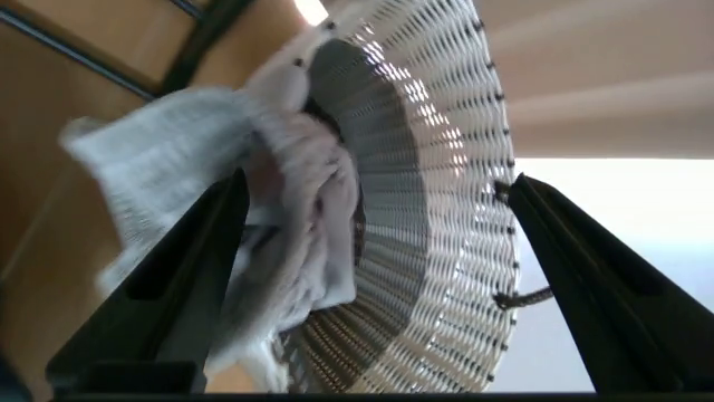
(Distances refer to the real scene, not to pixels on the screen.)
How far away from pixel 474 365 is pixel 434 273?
13.2cm

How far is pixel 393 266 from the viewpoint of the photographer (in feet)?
1.916

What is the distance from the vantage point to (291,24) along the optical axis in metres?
0.633

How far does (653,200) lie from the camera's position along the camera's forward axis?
71.0cm

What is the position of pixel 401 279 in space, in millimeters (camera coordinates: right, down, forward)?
(72, 119, 572)

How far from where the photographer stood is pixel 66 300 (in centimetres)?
54.4

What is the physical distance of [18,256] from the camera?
503mm

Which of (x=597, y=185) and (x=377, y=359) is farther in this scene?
(x=597, y=185)

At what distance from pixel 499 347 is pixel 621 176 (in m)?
0.555

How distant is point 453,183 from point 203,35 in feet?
1.463

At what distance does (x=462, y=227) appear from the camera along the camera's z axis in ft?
1.608

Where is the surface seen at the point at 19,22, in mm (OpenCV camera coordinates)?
(-433, -234, 460)

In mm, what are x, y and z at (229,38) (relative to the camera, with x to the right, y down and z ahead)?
(-203, -267, 578)

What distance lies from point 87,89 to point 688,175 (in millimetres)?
1027

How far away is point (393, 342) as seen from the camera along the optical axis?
544 millimetres

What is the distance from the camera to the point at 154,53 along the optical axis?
21.78 inches

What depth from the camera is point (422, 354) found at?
1.672 feet

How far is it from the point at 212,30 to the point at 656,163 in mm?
847

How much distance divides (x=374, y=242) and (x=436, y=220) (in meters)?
0.133

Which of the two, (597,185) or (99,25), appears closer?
(99,25)
